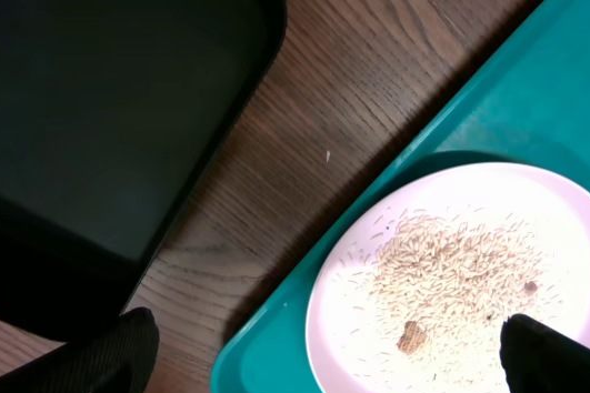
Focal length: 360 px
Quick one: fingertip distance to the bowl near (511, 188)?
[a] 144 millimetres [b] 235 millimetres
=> [a]
